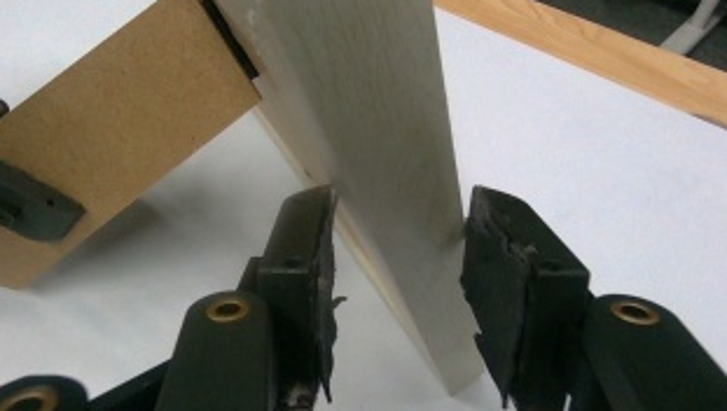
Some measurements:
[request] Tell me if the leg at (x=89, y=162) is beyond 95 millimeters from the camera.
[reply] Yes
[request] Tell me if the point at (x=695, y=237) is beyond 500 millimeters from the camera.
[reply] No
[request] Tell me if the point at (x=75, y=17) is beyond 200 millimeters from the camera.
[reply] Yes
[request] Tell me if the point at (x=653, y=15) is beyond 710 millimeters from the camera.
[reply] Yes
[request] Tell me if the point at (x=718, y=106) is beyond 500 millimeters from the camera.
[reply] No
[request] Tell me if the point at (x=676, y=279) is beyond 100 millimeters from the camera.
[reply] Yes
